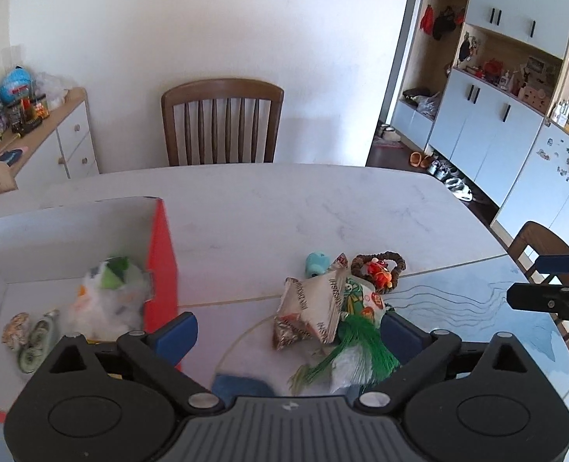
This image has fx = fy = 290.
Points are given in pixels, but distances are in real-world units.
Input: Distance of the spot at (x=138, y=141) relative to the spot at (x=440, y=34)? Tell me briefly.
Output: Straight line: 2971 mm.
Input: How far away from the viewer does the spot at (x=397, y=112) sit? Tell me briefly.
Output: Somewhere near 2788 mm.
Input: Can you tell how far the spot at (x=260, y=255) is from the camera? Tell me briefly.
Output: Depth: 383 mm.
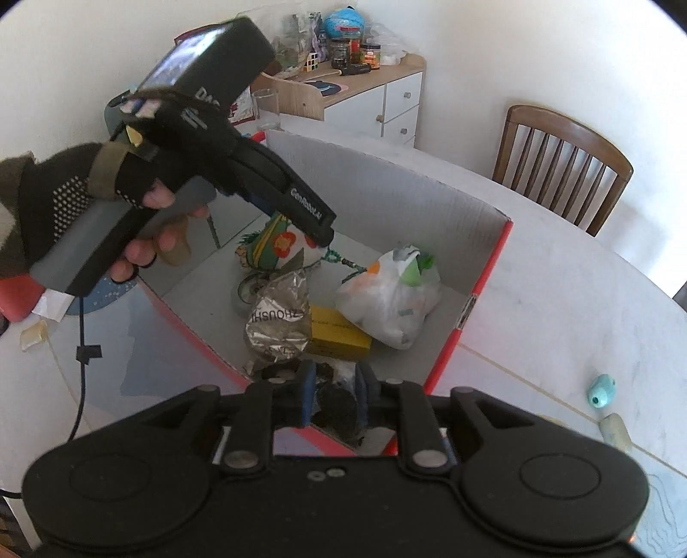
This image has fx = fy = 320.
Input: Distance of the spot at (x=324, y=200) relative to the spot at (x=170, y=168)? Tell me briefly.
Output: Straight line: 222 mm.
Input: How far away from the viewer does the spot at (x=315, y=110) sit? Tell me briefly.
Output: Somewhere near 598 mm.
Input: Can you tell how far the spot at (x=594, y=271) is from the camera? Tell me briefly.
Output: Depth: 341 mm.
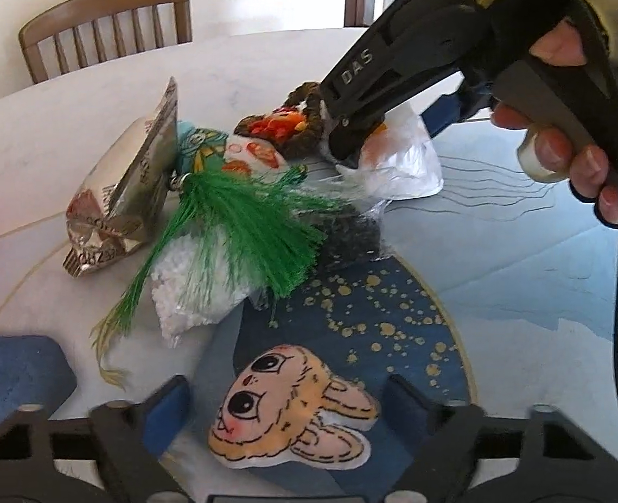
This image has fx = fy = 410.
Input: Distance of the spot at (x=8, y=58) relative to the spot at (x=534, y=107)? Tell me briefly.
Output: Straight line: 1223 mm.
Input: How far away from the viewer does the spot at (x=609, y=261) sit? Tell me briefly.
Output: Somewhere near 227 mm.
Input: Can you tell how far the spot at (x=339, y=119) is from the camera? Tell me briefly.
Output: Depth: 199 mm.
